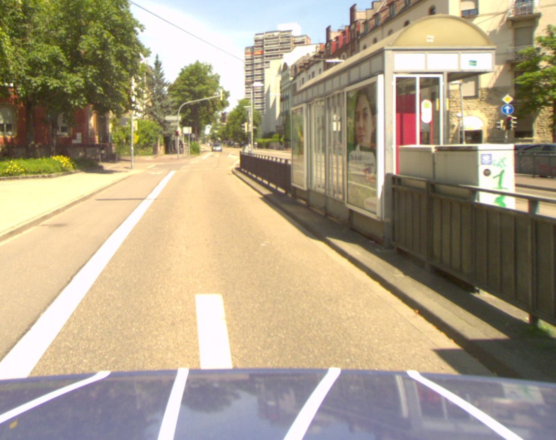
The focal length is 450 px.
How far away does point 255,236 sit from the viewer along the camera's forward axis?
7971mm

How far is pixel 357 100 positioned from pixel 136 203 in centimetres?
749

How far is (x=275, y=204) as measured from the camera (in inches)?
444

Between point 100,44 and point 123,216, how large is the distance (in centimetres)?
1221

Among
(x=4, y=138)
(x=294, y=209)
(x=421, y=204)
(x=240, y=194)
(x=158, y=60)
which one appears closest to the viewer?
(x=421, y=204)

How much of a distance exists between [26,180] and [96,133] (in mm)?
26732

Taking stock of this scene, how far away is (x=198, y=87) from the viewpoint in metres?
56.5

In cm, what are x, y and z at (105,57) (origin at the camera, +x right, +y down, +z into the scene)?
(-775, -717, 1818)

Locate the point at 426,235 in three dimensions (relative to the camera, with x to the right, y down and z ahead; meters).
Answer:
(1.44, 0.11, 5.12)

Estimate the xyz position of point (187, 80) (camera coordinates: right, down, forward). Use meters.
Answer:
(-12.29, -18.44, 57.07)

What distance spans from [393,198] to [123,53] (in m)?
18.6

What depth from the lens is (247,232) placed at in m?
8.40

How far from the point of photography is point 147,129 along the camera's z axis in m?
44.0

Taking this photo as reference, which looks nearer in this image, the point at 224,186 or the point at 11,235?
the point at 11,235

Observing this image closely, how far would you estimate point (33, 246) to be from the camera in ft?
22.5

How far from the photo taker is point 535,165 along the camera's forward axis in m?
18.1

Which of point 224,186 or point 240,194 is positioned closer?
point 240,194

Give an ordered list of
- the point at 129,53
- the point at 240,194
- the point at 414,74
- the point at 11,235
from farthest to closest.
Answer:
the point at 129,53 → the point at 240,194 → the point at 11,235 → the point at 414,74

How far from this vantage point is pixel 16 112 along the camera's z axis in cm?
3212

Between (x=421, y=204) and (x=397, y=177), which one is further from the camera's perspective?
(x=397, y=177)

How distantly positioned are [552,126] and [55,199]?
36.3m

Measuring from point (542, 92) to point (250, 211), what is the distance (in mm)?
32341

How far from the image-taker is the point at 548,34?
38.5 m
